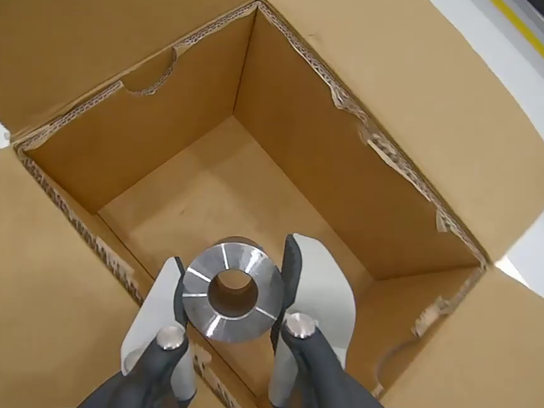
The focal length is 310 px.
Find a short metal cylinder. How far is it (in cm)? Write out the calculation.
Pixel: (235, 331)
Endpoints: (232, 240), (232, 343)
Size in pixels = 343 - 240 = 103 px
Real size ~ 3.8 cm
Depth = focal length * real size / size in pixels = 310 * 3.8 / 103 = 11.4 cm
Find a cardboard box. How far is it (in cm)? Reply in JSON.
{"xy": [321, 122], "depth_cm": 29.3}
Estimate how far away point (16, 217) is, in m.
0.184
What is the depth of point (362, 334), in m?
0.304
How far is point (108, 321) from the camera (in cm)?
18.4
